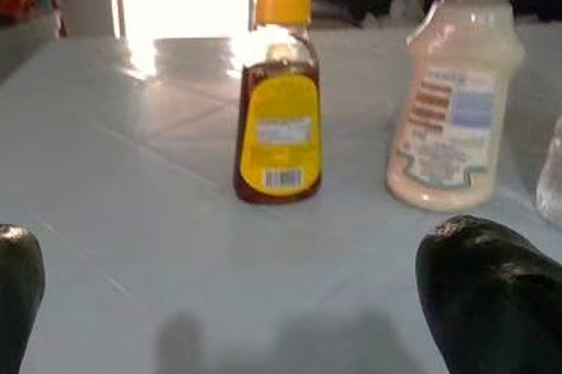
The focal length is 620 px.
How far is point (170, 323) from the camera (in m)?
0.29
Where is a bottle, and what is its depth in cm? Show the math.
Pixel: (465, 49)
Endpoints: (413, 70), (508, 86)
Apparent size = sqrt((508 - 413)**2 + (86 - 70)**2) = 96 px
Real size ~ 5.0 cm
Depth = focal length * real size / apparent size = 620 * 5.0 / 96 = 32.3 cm
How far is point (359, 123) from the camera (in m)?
0.52
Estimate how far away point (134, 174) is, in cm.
44.8
